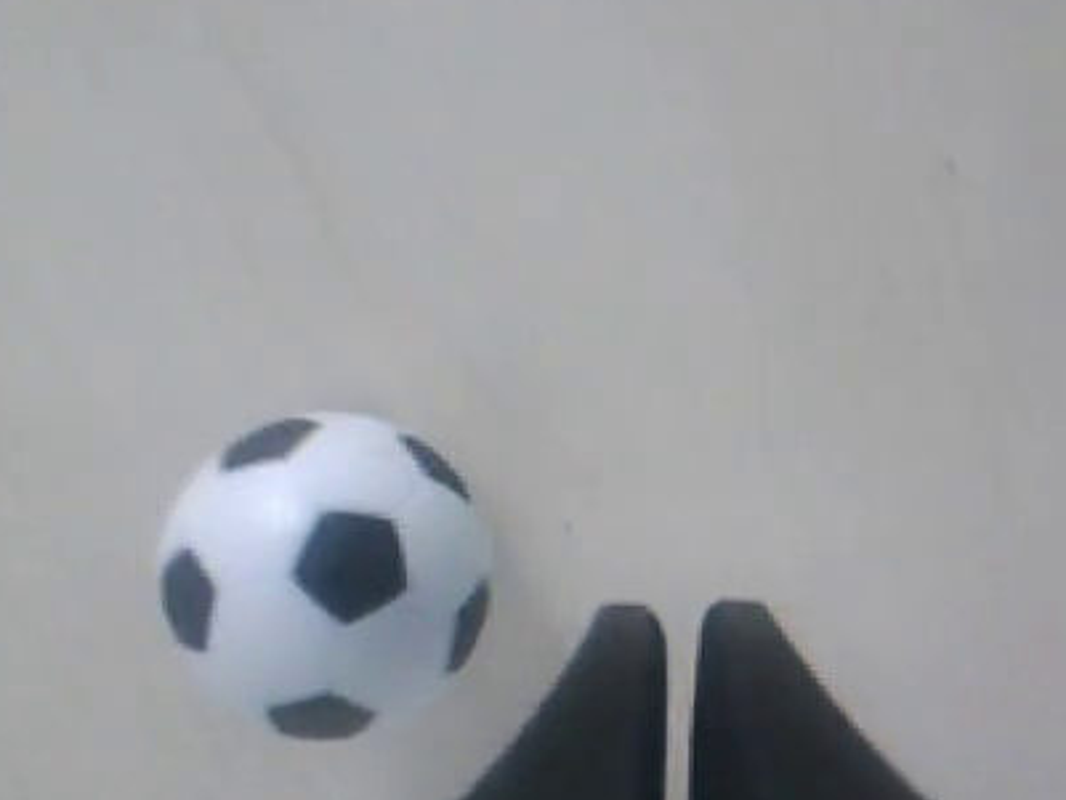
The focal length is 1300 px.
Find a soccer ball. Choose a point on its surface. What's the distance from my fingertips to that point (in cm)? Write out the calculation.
Where the fingertips would meet: pixel (701, 762), depth ~ 12.0 cm
Soccer ball: pixel (325, 575), depth ~ 12.7 cm
Forward = object depth - fingertip depth = 12.7 - 12.0 = 0.7 cm
Right of the fingertips ~ -3.6 cm
Down from the fingertips ~ -1.6 cm
Total distance = sqrt(forward**2 + right**2 + down**2) = sqrt(0.7**2 + (-3.6)**2 + (-1.6)**2) = 4.0 cm
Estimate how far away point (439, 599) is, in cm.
13.3
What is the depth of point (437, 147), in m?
0.142
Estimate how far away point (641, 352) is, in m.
0.147
